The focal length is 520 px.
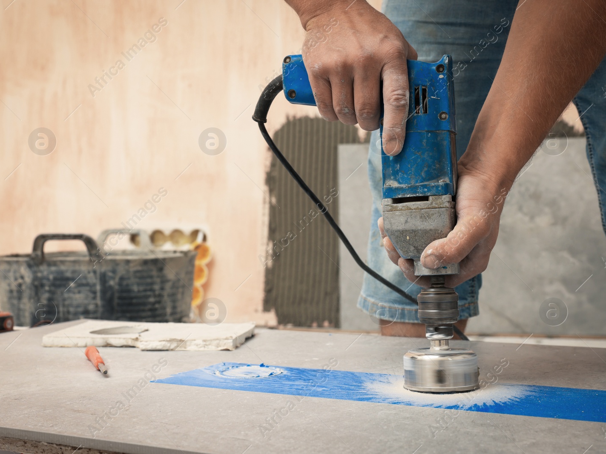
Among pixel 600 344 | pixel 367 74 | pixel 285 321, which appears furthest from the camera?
pixel 285 321

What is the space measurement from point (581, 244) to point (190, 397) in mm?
2366

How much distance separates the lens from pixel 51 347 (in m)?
1.00

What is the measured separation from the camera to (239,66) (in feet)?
9.90

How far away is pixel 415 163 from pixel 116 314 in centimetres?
121

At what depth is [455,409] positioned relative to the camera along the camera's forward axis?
593 millimetres

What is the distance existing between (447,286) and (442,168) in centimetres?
16

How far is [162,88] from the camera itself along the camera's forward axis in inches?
123

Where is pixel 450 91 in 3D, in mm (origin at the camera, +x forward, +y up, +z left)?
(687, 179, -195)

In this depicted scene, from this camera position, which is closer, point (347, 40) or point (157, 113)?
point (347, 40)

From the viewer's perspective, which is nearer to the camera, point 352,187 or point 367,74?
point 367,74

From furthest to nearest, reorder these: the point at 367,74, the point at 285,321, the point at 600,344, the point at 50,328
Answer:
1. the point at 285,321
2. the point at 600,344
3. the point at 50,328
4. the point at 367,74

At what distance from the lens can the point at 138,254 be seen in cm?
212

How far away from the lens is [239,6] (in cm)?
300

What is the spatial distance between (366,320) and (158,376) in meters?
1.96

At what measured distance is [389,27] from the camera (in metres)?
0.70

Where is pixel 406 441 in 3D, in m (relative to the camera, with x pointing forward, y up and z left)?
(0.49, -0.20, -0.10)

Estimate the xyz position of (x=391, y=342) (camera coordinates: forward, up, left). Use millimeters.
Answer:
(1049, -232, -178)

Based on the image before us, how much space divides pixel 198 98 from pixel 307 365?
2.51 m

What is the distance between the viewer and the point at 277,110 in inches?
115

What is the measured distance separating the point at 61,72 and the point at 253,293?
6.18 ft

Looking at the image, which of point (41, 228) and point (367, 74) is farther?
point (41, 228)

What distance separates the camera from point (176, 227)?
306cm
